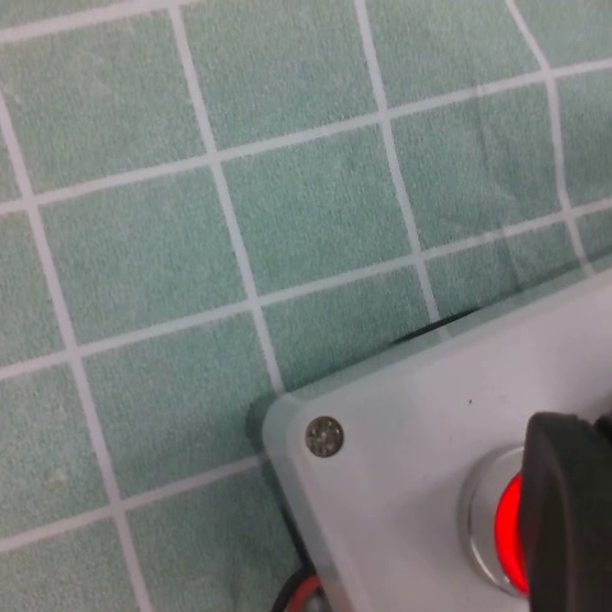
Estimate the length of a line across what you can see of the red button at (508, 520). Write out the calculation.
Physical span ≈ 1.6 cm
Edge pixels: (507, 486), (512, 585)
Apparent span = √((512 − 507)² + (585 − 486)²) = 99 px
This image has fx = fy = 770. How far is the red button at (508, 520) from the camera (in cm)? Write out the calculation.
Distance from the camera = focal length × physical span / apparent span = 770 × 1.6 / 99 = 12.4 cm
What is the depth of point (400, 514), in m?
0.135
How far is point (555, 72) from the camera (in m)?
0.220
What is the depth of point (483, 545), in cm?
13.2
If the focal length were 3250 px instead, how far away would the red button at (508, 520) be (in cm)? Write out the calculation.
Distance from the camera = focal length × physical span / apparent span = 3250 × 1.6 / 99 = 52.5 cm
